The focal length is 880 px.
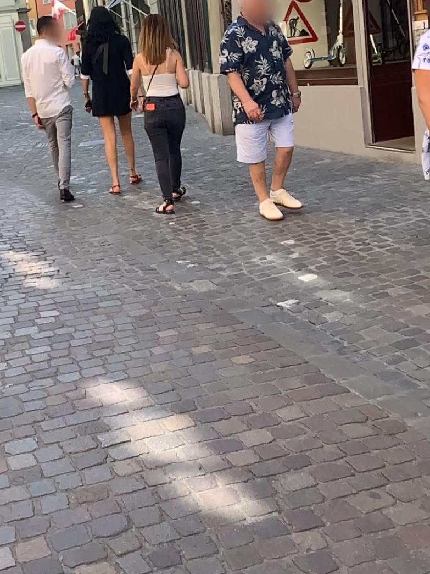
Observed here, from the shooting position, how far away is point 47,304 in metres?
4.76

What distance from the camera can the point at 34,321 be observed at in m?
4.49

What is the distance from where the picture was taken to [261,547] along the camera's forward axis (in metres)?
2.40

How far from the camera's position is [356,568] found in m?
2.29

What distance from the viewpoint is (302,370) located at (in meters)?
3.61

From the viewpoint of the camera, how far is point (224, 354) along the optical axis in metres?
3.87

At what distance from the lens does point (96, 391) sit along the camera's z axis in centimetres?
352

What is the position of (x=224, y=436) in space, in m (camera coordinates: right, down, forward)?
(0.03, 0.50, 3.06)

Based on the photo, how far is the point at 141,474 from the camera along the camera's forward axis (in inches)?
112

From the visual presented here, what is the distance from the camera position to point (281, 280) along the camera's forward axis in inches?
193
